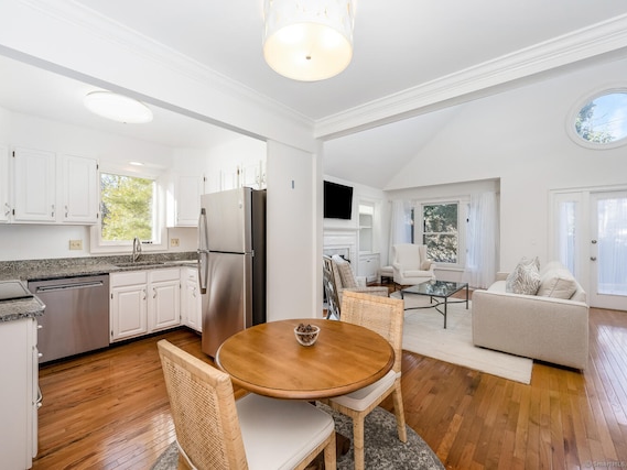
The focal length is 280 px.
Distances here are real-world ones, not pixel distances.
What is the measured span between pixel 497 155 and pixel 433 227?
2.02 meters

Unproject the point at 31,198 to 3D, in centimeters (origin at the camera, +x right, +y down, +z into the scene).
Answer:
(-283, -36, 278)

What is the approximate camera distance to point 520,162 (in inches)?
213

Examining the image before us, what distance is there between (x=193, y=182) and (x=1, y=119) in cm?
181

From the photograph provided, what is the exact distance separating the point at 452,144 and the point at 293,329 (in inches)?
234

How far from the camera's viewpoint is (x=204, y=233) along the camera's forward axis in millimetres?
2922

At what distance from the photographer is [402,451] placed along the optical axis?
5.31ft

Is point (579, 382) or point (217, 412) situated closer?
point (217, 412)

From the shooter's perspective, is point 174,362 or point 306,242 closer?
point 174,362

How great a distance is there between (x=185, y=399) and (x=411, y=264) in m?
5.55

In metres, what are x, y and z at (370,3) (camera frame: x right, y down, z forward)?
(0.31, -1.24, 1.51)

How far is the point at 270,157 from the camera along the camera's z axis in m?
2.71

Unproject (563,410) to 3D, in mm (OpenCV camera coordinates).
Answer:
(1797, 1261, 2025)

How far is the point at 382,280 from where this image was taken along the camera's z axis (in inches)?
279

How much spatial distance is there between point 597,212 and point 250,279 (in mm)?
5883

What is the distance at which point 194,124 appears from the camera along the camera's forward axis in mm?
3073

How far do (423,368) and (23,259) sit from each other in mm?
4192

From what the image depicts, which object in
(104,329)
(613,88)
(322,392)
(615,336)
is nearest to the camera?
(322,392)

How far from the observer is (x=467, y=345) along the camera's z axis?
314 centimetres

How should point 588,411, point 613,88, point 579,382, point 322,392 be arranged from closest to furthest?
point 322,392 → point 588,411 → point 579,382 → point 613,88

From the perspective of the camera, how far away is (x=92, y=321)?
9.30 feet

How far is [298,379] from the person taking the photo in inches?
44.2

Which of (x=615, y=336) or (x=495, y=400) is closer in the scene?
(x=495, y=400)
